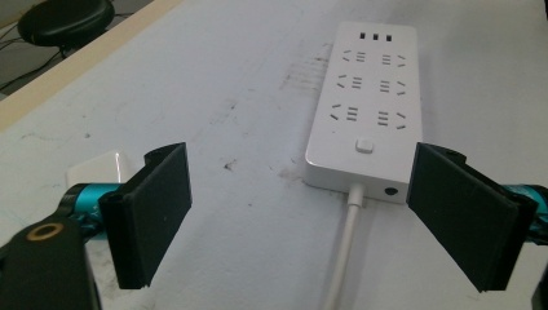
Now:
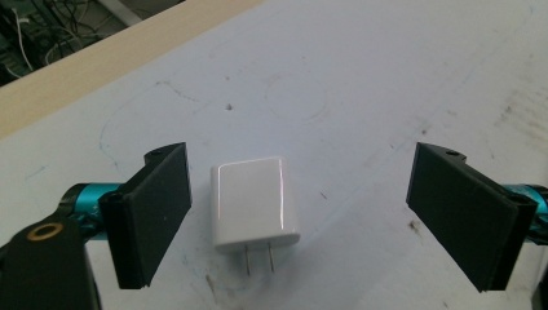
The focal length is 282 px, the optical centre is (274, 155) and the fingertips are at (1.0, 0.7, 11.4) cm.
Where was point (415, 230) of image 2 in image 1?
[229, 169]
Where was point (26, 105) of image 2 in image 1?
out of view
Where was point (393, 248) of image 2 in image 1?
[214, 184]
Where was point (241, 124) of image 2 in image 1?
[97, 144]
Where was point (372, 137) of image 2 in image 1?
[197, 122]
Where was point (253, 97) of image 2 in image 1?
[106, 123]
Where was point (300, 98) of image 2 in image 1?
[142, 113]
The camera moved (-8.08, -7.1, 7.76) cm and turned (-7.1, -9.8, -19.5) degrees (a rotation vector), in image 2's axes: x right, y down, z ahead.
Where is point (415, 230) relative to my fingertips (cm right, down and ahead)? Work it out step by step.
Same point in image 1: (229, 169)
Lens distortion: small
Without the rotation = (229, 169) rotated by (7.1, 9.8, 19.5) degrees = (280, 127)
Parallax in x = 280 - 415 = -135 px
Pixels from centre = 280 - 274 = 6 px
Depth = (focal length * move right - pixels from centre * move ahead) / parallax = (282 * (-8.08) - 6 * 7.76) / (-135) = (-2278.56 - 46.56) / (-135) = -2325.12 / (-135) = 17.2 cm
Right of the camera ≈ 8.7 cm
Down from the camera ≈ 4.7 cm
Offset = (right, down, depth) - fingertips = (8.7, 4.7, 17.2) - (1.0, 0.7, 11.4) = (7.7, 4.0, 5.8) cm
Between the fingers? no
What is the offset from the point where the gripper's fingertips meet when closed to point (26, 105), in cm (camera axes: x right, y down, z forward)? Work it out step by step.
Same point in image 1: out of view, so can't triangulate
Depth by eye ≈ 22.6 cm
Right of the camera ≈ -20.1 cm
Down from the camera ≈ -4.1 cm
Offset = (right, down, depth) - fingertips = (-20.1, -4.1, 22.6) - (1.0, 0.7, 11.4) = (-21.1, -4.8, 11.2) cm
Between the fingers? no
